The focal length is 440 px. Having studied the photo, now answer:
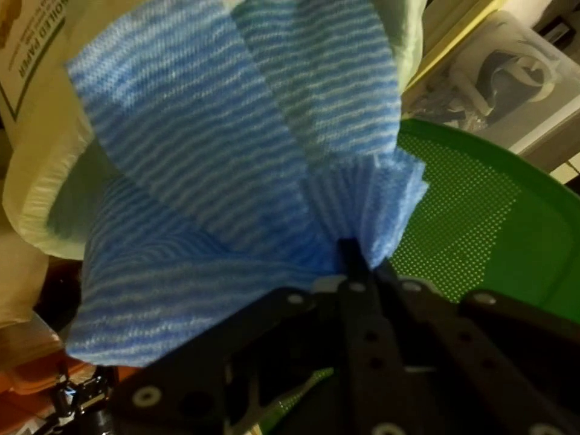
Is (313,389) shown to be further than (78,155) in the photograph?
No

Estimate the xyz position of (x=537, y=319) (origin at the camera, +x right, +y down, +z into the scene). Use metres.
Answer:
(0.062, 0.025, 0.113)

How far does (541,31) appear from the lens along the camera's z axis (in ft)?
3.915

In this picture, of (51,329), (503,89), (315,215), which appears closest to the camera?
(315,215)

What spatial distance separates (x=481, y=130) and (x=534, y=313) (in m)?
0.914

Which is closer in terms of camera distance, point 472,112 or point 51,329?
point 51,329

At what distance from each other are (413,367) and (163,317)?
0.089 metres

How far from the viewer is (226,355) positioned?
9.6cm

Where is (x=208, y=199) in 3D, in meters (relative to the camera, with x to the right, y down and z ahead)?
(-0.031, -0.007, 0.167)

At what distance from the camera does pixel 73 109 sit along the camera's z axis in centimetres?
19.6

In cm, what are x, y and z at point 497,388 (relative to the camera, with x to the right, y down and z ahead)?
(3.7, 3.1, 8.0)

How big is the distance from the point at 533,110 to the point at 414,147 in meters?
0.678

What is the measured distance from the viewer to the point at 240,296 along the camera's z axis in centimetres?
15.2

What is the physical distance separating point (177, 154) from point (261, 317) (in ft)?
0.277

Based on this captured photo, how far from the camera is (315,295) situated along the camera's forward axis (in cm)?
12.8

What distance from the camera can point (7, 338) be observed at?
475 millimetres

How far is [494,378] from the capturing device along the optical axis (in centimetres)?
8.5

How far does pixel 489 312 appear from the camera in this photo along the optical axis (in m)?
0.116

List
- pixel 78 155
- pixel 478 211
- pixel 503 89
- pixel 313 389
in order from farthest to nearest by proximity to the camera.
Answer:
pixel 503 89 → pixel 478 211 → pixel 78 155 → pixel 313 389

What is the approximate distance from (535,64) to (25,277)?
94.7 centimetres

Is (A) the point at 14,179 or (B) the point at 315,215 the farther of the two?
(A) the point at 14,179

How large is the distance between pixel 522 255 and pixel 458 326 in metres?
0.238

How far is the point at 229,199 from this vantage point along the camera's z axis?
16.5 cm
